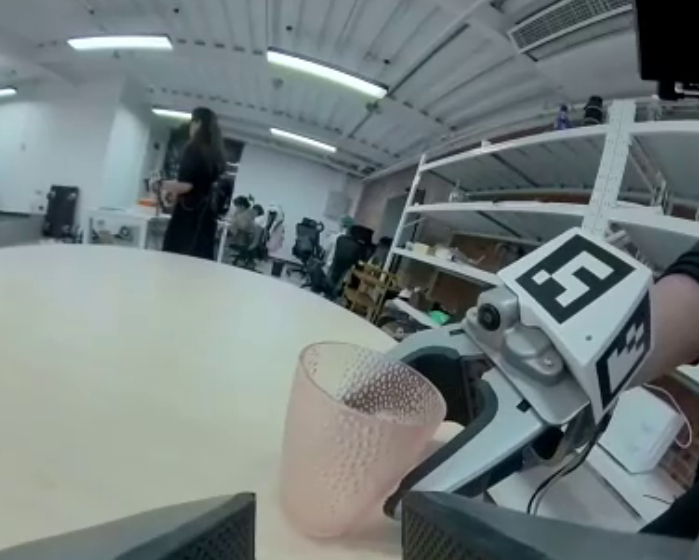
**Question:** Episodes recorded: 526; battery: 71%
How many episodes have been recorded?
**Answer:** 526 episodes

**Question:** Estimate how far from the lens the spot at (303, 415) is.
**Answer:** The spot at (303, 415) lies at roughly 0.12m from the camera.

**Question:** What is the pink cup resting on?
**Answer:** A pale tabletop

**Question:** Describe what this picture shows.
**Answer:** A pink textured cup stands on a pale round-edged table beside a gripper with black-and-white square markers, in a workspace with white shelves, office chairs and a long-haired person in dark clothes standing in the background.

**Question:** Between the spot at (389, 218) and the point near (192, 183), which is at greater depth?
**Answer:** In terms of distance to the camera, between the spot at (389, 218) and the point near (192, 183) the larger belongs to the spot at (389, 218).

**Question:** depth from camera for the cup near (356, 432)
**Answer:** From the lens, the cup near (356, 432) is about 0.11m away.

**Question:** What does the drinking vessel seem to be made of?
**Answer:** Translucent plastic or glass

